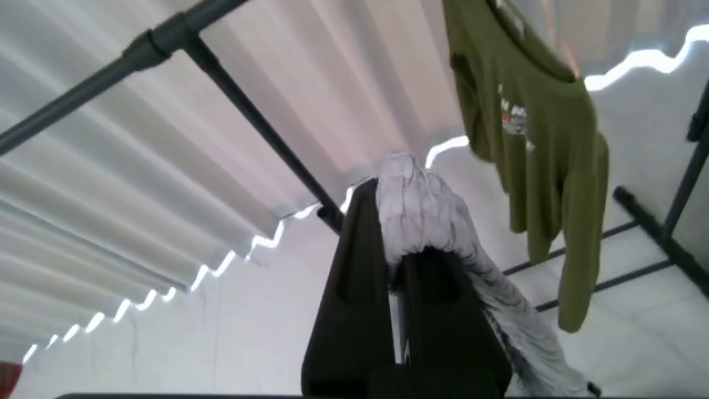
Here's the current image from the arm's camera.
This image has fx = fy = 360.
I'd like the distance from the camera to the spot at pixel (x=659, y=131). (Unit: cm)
123.5 centimeters
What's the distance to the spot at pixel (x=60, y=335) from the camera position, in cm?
197.0 centimeters
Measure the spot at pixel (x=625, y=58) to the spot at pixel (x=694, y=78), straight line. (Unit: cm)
23.2 centimeters
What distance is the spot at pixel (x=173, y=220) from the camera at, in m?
1.511 meters
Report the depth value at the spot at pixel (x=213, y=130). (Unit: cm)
131.7 centimeters
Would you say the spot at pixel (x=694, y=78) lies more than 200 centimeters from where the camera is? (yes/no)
No
